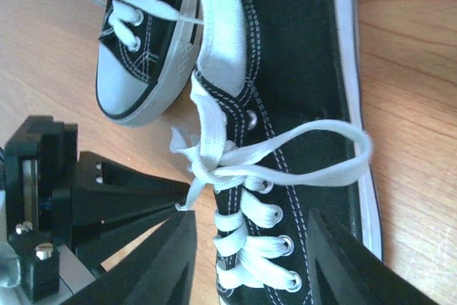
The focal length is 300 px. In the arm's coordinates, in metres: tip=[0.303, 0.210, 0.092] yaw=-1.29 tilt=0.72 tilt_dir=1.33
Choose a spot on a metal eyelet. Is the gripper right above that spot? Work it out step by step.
Metal eyelet: pixel (296, 286)
Where the gripper would land: (322, 184)
Error right in the image ≈ -0.008 m
Error up in the image ≈ -0.050 m
Image right, in the arm's axes = (cos(yaw), sin(yaw)) = (cos(-1.29), sin(-1.29)) = (0.277, -0.961)
Image up, in the arm's axes = (-sin(yaw), cos(yaw)) = (0.961, 0.277)
Move = error right × image right + error up × image up = -0.008 × (0.277, -0.961) + (-0.050) × (0.961, 0.277) = (-0.050, -0.006) m
New position = tip + move = (0.303, 0.210) + (-0.050, -0.006) = (0.253, 0.204) m
Length of the move = √((-0.050)² + (-0.006)²) = 0.050 m
Lined up (within 0.02 m)? 0.050 ≥ 0.02, so no
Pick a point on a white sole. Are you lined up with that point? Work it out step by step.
White sole: pixel (182, 53)
Where the gripper would land: (322, 184)
Error right in the image ≈ -0.104 m
Error up in the image ≈ 0.064 m
Image right, in the arm's axes = (cos(yaw), sin(yaw)) = (cos(-1.29), sin(-1.29)) = (0.277, -0.961)
Image up, in the arm's axes = (-sin(yaw), cos(yaw)) = (0.961, 0.277)
Move = error right × image right + error up × image up = -0.104 × (0.277, -0.961) + 0.064 × (0.961, 0.277) = (0.033, 0.118) m
New position = tip + move = (0.303, 0.210) + (0.033, 0.118) = (0.336, 0.328) m
Length of the move = √(0.033² + 0.118²) = 0.123 m
Lined up (within 0.02 m)? 0.123 ≥ 0.02, so no
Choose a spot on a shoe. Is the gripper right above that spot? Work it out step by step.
Shoe: pixel (150, 37)
Where the gripper would land: (322, 184)
Error right in the image ≈ -0.114 m
Error up in the image ≈ 0.073 m
Image right, in the arm's axes = (cos(yaw), sin(yaw)) = (cos(-1.29), sin(-1.29)) = (0.277, -0.961)
Image up, in the arm's axes = (-sin(yaw), cos(yaw)) = (0.961, 0.277)
Move = error right × image right + error up × image up = -0.114 × (0.277, -0.961) + 0.073 × (0.961, 0.277) = (0.039, 0.130) m
New position = tip + move = (0.303, 0.210) + (0.039, 0.130) = (0.342, 0.340) m
Length of the move = √(0.039² + 0.130²) = 0.136 m
Lined up (within 0.02 m)? 0.136 ≥ 0.02, so no
